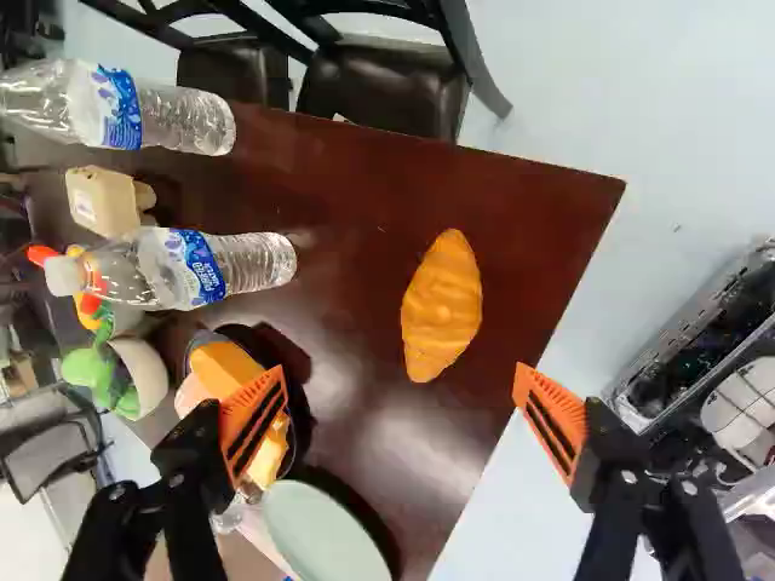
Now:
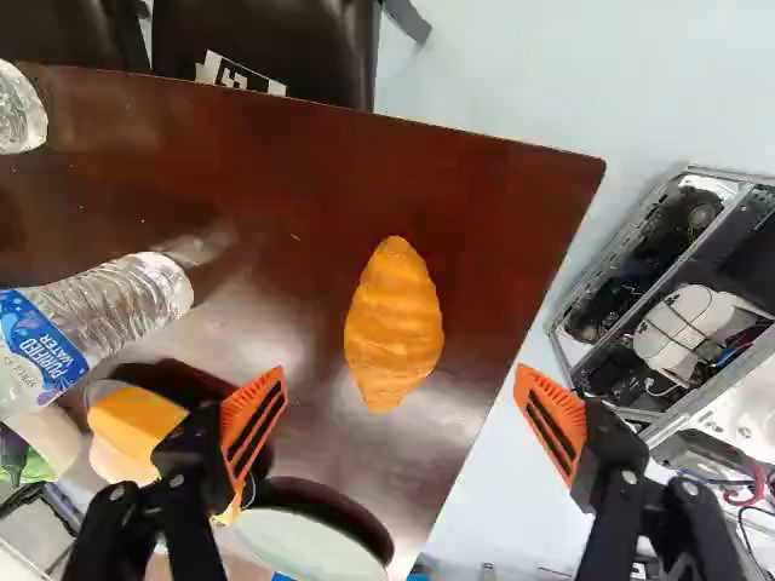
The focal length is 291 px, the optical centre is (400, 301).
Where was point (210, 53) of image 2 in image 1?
[337, 115]
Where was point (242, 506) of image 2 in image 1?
[278, 476]
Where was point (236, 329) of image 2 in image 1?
[319, 301]
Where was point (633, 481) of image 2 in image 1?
on the gripper
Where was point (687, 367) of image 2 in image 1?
[760, 449]
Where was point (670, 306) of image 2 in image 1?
[743, 377]
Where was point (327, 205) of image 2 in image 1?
[408, 206]
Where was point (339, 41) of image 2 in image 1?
[434, 111]
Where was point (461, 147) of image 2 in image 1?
[512, 169]
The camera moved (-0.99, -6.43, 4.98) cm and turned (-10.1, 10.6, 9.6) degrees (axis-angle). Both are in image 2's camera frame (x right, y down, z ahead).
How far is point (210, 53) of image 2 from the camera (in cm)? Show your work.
Same point in image 1: (337, 115)
Lens distortion: too large to triangulate
Depth: about 44.3 cm
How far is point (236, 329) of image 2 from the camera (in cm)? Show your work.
Same point in image 1: (319, 301)
Lens distortion: small
Corrected for the turn = (319, 301) rotated by (10.1, -10.6, -9.6) degrees = (253, 267)
Disparity in y = 267 - 329 = -62 px
Pixels from centre = 267 - 301 = -34 px
Depth = (focal length * move down - pixels from centre * move ahead) / disparity = (291 * (-6.43) - (-34) * 4.98) / (-62) = (-1871.13 - (-169.32)) / (-62) = -1701.81 / (-62) = 27.4 cm
